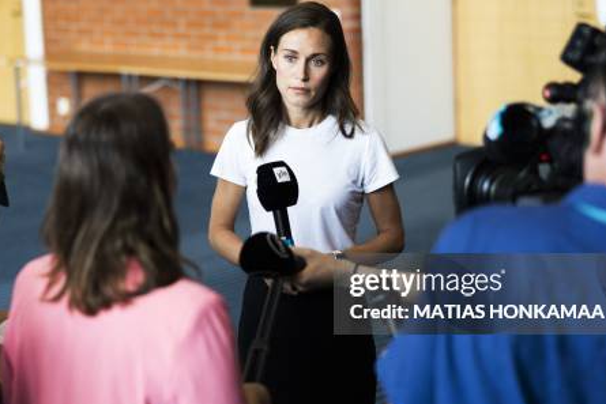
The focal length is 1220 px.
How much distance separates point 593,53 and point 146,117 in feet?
2.02

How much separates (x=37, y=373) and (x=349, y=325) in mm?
1002

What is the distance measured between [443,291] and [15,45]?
888cm

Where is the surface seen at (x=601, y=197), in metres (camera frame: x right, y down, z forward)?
(0.34, 0.00, 1.43)

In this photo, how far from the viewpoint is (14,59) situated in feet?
31.8

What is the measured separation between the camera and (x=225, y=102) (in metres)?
8.42

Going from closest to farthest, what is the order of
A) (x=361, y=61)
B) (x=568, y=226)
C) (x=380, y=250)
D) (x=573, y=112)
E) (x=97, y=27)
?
(x=568, y=226), (x=573, y=112), (x=380, y=250), (x=361, y=61), (x=97, y=27)

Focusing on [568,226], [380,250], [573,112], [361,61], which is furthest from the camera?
[361,61]

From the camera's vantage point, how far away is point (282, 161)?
96.4 inches

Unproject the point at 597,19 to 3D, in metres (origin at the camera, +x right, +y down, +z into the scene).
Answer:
(1.69, -1.05, 7.10)

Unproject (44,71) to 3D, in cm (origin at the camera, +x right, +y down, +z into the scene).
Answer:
(-204, -103, 957)

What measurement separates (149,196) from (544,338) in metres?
0.55

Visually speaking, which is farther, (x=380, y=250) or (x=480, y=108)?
(x=480, y=108)

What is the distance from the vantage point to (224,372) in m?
1.62

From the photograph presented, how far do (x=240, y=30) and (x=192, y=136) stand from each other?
36.8 inches

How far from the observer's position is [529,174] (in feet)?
5.70

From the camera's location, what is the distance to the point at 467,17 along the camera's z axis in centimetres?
807

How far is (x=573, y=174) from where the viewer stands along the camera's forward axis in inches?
65.4

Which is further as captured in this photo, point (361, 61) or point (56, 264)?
point (361, 61)

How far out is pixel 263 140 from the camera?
2698mm

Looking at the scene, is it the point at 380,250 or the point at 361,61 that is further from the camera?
the point at 361,61

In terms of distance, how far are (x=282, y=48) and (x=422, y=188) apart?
4.65 m

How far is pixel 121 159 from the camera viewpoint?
1616mm
